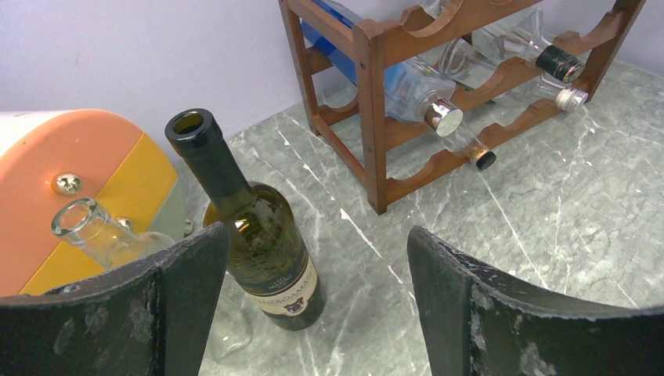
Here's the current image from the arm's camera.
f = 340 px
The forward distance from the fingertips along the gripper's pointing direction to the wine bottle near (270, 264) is five centimetres.
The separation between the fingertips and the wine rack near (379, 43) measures twenty-one centimetres.
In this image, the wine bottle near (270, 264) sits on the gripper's left.
